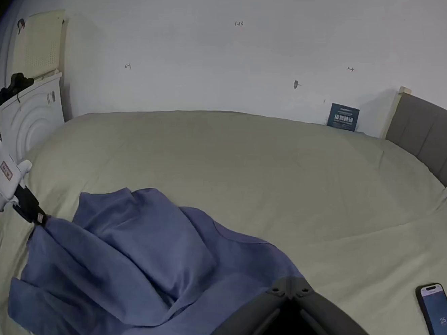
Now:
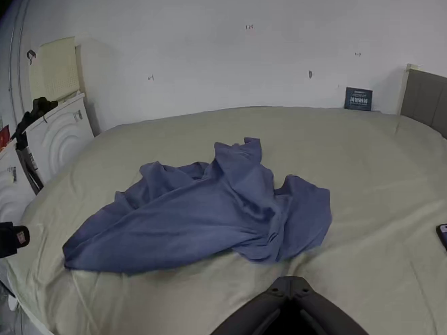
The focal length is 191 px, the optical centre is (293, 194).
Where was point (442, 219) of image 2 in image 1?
[423, 278]
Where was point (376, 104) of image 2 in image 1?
[360, 125]
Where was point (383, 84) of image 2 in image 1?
[371, 104]
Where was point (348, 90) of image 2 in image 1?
[334, 106]
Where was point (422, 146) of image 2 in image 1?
[408, 181]
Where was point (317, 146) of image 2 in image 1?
[291, 174]
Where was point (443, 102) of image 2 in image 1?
[435, 134]
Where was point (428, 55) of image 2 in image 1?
[423, 81]
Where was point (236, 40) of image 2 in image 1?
[222, 37]
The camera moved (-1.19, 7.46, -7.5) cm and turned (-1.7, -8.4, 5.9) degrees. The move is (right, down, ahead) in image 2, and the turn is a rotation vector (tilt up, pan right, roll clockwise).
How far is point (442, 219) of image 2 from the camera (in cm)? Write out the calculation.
In image 1: (423, 278)
Lens distortion: too large to triangulate
Depth: about 34.1 cm
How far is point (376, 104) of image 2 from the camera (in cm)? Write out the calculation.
In image 1: (360, 125)
Lens distortion: too large to triangulate
Depth: about 107.3 cm
